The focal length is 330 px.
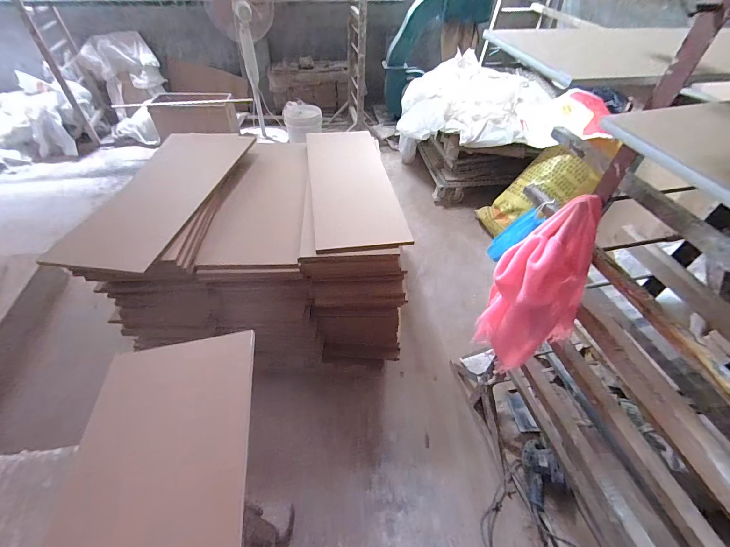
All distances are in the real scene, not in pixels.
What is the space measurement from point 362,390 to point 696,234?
1.150 metres

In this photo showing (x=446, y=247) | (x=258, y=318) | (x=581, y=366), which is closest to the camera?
(x=581, y=366)

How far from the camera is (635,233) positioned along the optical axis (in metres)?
0.971

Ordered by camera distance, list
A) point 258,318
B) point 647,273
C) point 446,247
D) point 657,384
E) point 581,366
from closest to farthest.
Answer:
point 657,384
point 581,366
point 647,273
point 258,318
point 446,247

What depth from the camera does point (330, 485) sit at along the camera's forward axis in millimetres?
1256

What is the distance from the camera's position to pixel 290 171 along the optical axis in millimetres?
1443

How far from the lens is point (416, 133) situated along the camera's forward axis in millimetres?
2321

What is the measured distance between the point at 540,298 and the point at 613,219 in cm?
50.2

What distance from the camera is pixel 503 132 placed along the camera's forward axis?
6.558 feet

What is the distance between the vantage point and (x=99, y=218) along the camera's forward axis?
1.252 meters

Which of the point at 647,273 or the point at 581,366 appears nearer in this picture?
the point at 581,366

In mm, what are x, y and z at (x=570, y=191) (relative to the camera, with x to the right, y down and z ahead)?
(1202, -481, 1941)

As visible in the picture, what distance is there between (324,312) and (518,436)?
93.3cm

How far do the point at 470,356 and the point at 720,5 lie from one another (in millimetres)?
1380

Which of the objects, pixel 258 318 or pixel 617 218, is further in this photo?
pixel 258 318

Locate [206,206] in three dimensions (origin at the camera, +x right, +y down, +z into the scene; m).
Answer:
(-0.545, -0.229, 1.143)

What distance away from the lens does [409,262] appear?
6.566 ft

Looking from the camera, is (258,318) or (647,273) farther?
(258,318)

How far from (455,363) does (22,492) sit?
1427 mm

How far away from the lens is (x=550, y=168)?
1.975 m

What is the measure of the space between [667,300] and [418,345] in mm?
978

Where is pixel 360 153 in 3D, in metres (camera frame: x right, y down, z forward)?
(-0.019, -0.517, 1.434)

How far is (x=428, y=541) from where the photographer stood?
3.738 ft
